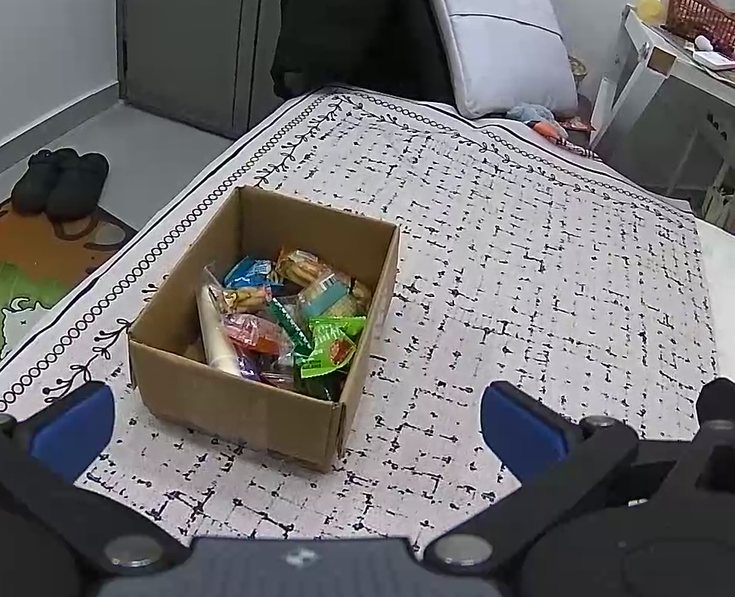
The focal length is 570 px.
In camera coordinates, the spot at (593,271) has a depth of 65 cm.
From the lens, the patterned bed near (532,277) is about 63 cm away.
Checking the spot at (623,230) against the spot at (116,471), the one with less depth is the spot at (116,471).
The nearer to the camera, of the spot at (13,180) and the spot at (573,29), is the spot at (573,29).
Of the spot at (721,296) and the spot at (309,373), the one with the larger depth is the spot at (721,296).
